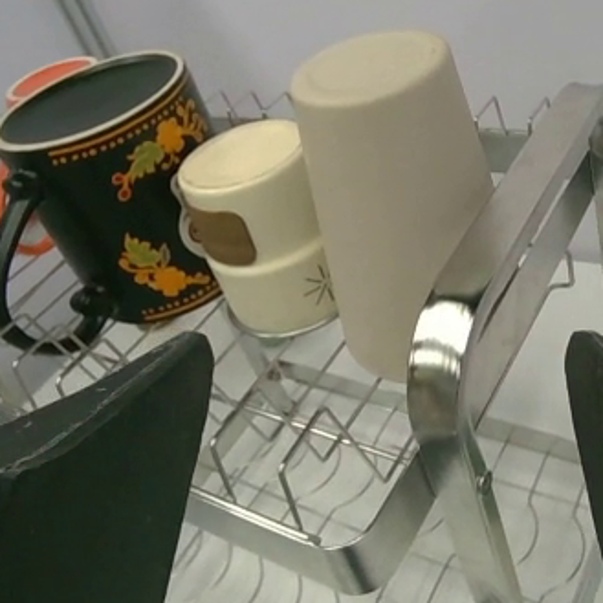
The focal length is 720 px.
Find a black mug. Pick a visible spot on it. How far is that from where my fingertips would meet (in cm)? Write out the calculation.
Where the fingertips would meet: at (387, 343), depth ≈ 14.9 cm
Black mug: at (94, 149), depth ≈ 32.5 cm
Ahead = object depth - fingertip depth = 32.5 - 14.9 = 17.6 cm
Right of the fingertips ≈ -13.7 cm
Down from the fingertips ≈ -6.4 cm
Straight-line distance = √(ahead² + right² + down²) = √(17.6² + (-13.7)² + (-6.4)²) = 23.2 cm
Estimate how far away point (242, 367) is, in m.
0.84
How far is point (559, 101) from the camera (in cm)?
30.8
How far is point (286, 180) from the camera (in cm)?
31.2
